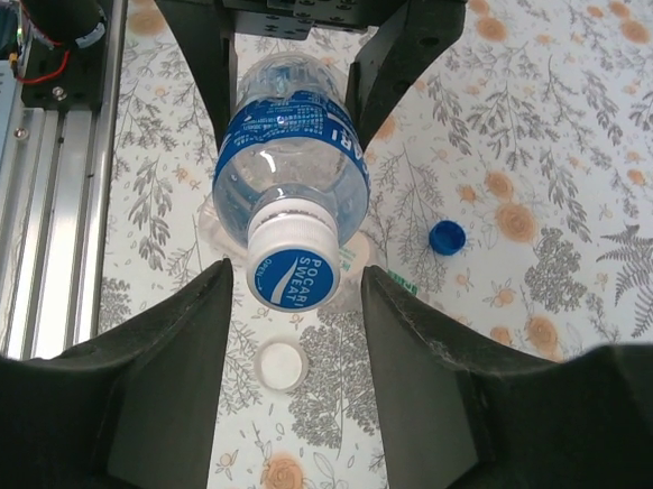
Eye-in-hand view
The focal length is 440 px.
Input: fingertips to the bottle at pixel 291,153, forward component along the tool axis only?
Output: 0.037 metres
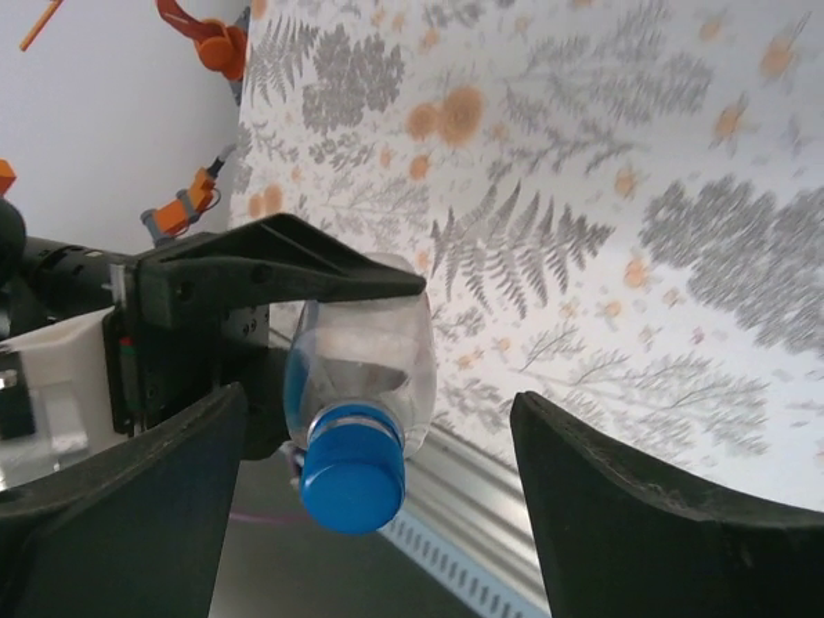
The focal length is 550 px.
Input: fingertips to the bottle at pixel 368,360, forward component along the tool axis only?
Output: 0.033 metres
